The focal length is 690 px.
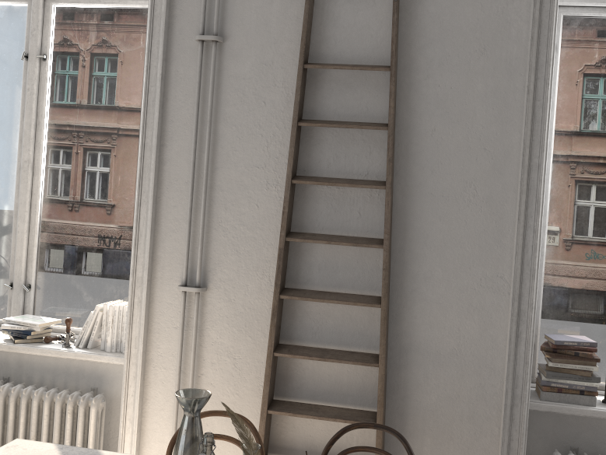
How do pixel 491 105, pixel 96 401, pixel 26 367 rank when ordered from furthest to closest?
1. pixel 26 367
2. pixel 96 401
3. pixel 491 105

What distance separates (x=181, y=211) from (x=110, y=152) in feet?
2.87

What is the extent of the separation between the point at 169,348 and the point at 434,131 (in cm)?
158

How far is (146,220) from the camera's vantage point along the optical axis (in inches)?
130

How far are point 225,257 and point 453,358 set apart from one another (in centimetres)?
113

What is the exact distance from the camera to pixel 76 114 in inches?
154

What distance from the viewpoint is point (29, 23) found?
155 inches

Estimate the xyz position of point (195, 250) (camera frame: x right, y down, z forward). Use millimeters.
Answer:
(-500, 108, 3255)

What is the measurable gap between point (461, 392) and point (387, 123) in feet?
4.03

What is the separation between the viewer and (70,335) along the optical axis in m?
3.73

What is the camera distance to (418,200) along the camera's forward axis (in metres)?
3.03

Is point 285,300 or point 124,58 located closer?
point 285,300

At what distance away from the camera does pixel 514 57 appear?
9.60 ft

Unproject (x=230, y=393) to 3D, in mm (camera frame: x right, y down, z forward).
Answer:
(-333, 766, 3234)

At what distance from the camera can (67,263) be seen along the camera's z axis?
3.96 meters

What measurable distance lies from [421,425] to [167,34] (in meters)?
2.14

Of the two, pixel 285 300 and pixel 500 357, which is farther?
pixel 285 300

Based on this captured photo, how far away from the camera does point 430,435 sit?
3.05 m

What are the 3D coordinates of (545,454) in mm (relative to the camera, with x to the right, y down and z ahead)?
(1134, 1061, 3205)

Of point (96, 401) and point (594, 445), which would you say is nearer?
point (594, 445)

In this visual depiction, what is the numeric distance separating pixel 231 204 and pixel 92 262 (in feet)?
3.75

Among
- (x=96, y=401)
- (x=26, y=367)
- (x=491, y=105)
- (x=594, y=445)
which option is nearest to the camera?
(x=491, y=105)

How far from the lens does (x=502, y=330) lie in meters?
2.97
